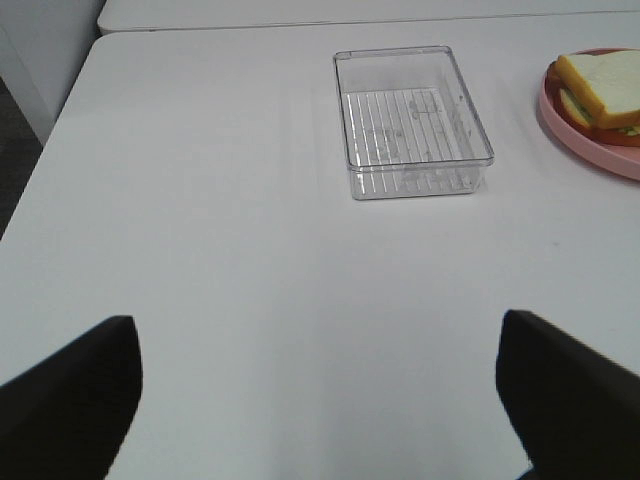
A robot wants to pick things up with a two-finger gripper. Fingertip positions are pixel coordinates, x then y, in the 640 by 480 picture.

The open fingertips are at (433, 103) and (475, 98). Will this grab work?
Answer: Yes

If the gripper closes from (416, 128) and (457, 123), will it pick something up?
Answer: No

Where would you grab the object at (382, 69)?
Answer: [[437, 126], [475, 95]]

